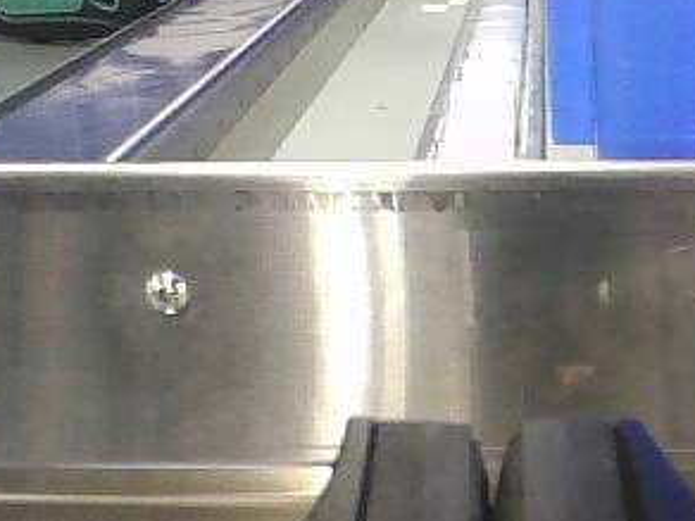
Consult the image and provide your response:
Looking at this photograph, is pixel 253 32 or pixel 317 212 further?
pixel 253 32

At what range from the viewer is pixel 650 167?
23.2 centimetres

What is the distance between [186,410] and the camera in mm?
259

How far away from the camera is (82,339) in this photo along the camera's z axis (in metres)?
0.256

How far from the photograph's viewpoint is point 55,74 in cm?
39.8

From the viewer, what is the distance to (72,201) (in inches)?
9.79

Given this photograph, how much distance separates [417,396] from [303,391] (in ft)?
0.079

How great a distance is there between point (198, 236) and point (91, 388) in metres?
0.042

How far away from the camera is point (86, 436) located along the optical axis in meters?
0.264

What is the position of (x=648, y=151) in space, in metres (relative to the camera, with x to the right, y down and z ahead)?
(0.067, -0.024, 0.258)

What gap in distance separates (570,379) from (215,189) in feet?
0.268

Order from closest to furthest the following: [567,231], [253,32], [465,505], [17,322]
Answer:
[465,505] → [567,231] → [17,322] → [253,32]

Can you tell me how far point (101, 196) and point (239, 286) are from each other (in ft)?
0.108

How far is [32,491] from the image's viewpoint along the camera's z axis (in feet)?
0.899

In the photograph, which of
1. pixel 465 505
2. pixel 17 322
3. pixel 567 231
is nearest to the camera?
pixel 465 505

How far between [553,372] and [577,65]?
0.261 feet

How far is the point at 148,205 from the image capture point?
0.808ft

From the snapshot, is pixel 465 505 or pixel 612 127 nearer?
pixel 465 505

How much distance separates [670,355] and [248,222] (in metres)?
0.090

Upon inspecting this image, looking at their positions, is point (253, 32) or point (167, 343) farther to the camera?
point (253, 32)

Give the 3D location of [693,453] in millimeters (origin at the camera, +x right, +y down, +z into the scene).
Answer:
(72, 40, 241)

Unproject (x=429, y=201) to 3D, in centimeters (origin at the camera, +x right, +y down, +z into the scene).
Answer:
(1.6, -1.2, 23.7)

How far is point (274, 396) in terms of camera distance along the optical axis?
25.5 cm
